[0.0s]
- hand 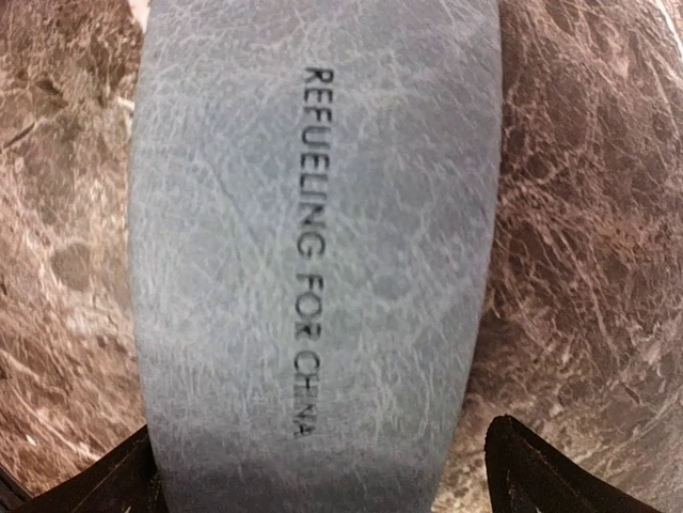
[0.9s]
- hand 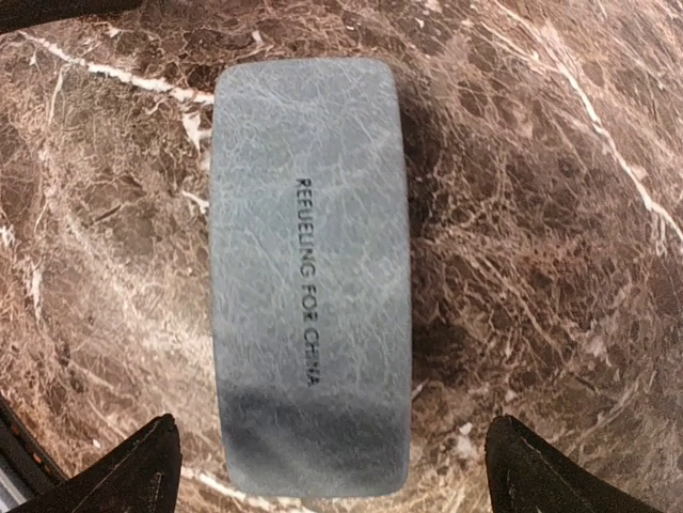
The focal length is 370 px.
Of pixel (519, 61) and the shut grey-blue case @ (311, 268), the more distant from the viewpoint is pixel (519, 61).
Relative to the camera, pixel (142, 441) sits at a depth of 76 mm.
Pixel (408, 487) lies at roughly 143 mm from the camera.
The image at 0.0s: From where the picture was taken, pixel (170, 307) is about 58 mm away.
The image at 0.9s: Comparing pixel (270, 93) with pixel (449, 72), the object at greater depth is pixel (449, 72).
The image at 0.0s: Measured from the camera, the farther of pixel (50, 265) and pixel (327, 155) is pixel (50, 265).
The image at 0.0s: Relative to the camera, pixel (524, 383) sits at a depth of 103 mm.
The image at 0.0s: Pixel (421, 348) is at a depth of 62 mm.
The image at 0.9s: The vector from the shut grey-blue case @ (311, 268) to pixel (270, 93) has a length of 62 mm.
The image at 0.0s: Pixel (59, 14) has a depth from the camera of 79 mm.
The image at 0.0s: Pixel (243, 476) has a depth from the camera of 65 mm.
